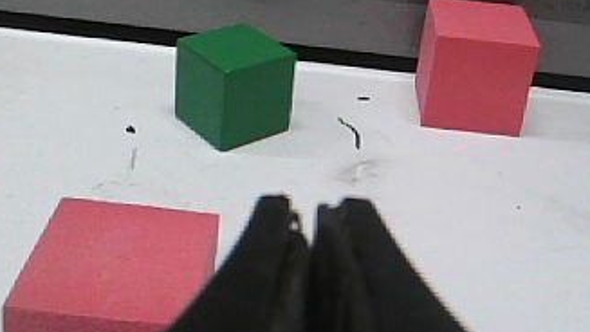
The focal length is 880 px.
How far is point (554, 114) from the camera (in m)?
0.556
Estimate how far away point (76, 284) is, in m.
0.279
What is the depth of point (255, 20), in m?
0.579
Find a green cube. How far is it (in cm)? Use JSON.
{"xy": [233, 71], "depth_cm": 45.6}
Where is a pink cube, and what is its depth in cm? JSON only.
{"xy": [477, 46], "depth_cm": 49.7}
